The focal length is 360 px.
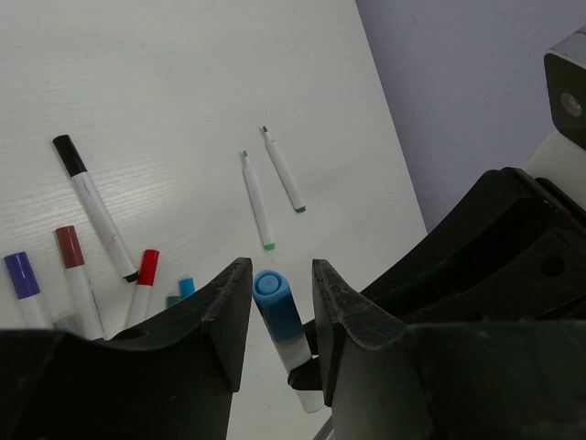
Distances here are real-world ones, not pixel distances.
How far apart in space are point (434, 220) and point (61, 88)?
657 millimetres

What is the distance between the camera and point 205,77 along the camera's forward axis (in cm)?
37.3

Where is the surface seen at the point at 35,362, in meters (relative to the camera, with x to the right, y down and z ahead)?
(-0.024, 0.012, 0.032)

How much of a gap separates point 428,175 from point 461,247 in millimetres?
610

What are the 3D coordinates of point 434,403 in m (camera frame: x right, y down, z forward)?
(0.012, 0.015, 0.030)

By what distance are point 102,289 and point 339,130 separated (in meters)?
0.387

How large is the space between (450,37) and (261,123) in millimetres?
406

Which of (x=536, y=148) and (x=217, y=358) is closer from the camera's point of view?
(x=217, y=358)

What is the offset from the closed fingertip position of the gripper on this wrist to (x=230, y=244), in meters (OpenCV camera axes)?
(-0.061, 0.003, 0.215)

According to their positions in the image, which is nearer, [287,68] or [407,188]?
[287,68]

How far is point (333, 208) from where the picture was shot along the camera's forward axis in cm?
49.6

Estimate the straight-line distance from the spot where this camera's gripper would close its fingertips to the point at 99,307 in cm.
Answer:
19.3

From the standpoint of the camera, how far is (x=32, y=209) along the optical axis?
0.249 metres

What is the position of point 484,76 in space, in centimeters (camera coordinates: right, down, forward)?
(31.6, -24.8, 59.3)

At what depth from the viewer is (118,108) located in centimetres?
30.3

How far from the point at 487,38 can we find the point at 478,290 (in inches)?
23.58

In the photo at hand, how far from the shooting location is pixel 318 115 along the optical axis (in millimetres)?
504

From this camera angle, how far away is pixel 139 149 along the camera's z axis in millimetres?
310

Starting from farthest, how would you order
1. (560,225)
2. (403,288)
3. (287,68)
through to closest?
1. (287,68)
2. (403,288)
3. (560,225)

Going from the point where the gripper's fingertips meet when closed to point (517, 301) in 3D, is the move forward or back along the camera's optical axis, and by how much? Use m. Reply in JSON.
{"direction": "back", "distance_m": 0.029}

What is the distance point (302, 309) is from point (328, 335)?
0.348 metres

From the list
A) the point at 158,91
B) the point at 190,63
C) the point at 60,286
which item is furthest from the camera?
the point at 190,63

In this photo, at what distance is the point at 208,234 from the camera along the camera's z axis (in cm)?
34.8

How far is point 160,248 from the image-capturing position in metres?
0.312

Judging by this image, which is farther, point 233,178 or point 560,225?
point 233,178

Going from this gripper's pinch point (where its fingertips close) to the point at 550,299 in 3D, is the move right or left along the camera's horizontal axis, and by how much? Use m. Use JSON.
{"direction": "right", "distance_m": 0.088}

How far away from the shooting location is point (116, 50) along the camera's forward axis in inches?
12.16
